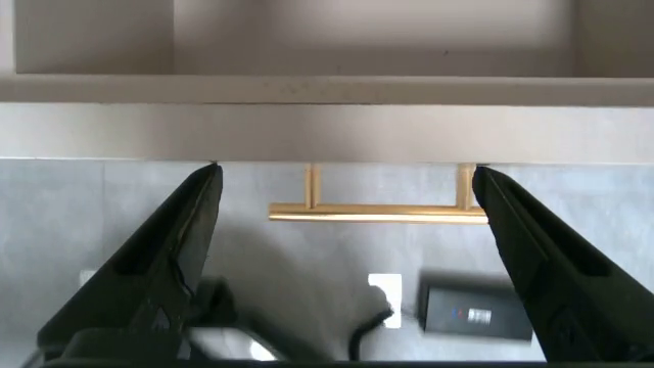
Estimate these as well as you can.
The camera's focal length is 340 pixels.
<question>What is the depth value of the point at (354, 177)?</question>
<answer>658 mm</answer>
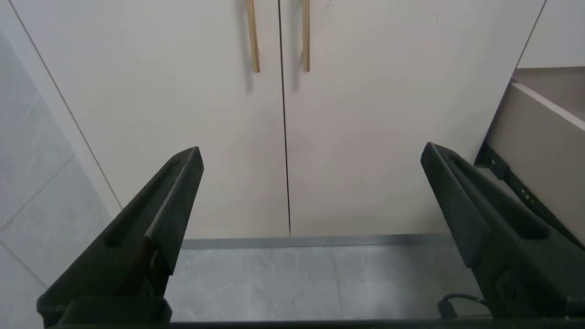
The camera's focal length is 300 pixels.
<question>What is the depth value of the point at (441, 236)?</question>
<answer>912 mm</answer>
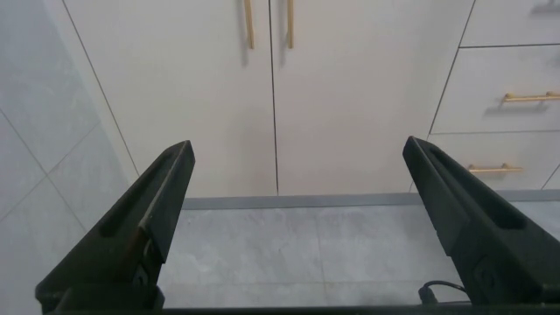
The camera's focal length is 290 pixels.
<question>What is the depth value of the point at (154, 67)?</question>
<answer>659 mm</answer>
